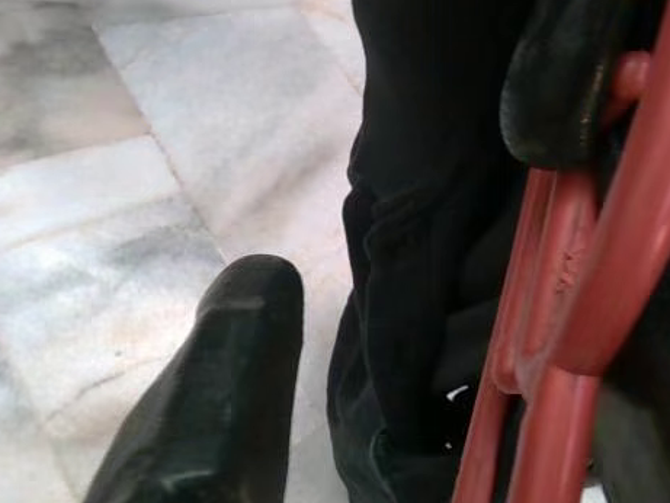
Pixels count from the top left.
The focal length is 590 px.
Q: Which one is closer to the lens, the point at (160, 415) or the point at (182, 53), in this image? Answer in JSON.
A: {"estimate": "point at (160, 415)"}
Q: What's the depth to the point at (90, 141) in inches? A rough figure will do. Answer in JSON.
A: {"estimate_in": 35}
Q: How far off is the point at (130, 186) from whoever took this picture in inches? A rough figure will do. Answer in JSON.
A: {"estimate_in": 34}
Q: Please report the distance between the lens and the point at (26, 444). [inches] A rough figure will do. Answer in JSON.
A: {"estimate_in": 28}
